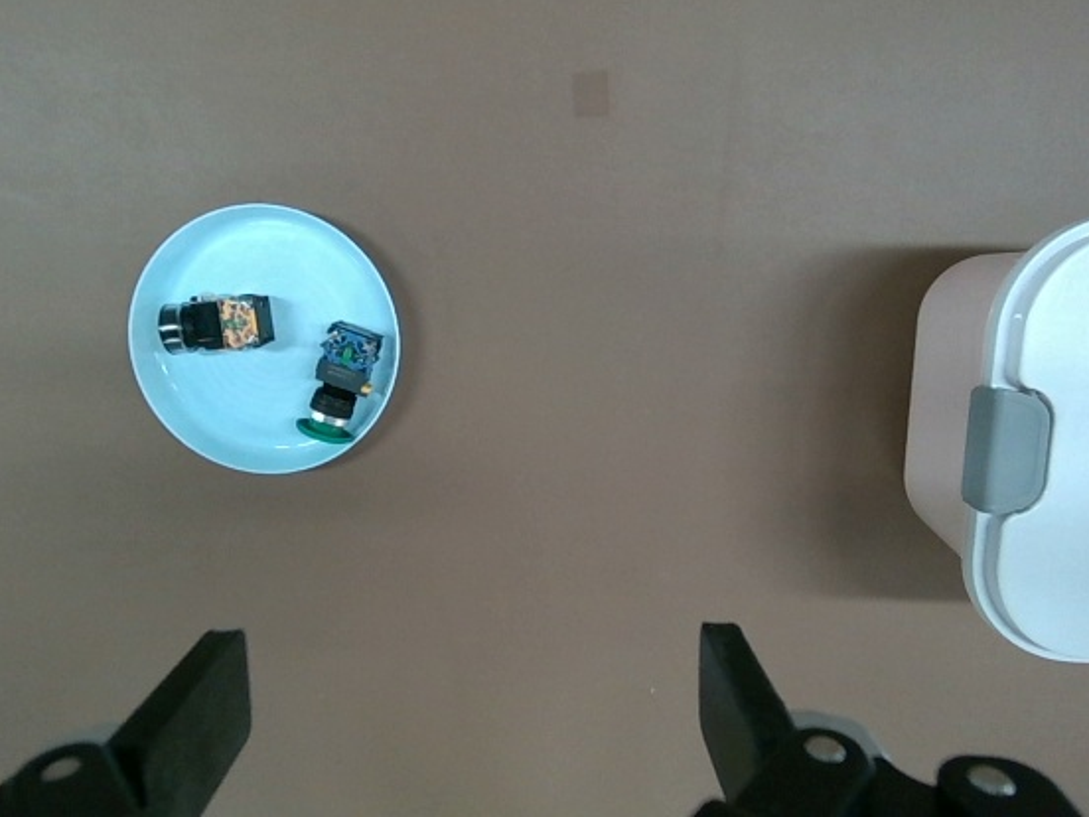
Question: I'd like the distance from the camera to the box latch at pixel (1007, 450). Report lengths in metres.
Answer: Maybe 0.38 m.

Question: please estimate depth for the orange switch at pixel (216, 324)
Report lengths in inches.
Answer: The camera is 20 in from the orange switch at pixel (216, 324).

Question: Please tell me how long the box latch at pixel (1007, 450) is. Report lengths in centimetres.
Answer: Approximately 7 cm.

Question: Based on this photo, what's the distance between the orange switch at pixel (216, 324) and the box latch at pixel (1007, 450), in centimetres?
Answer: About 47 cm, straight-line.

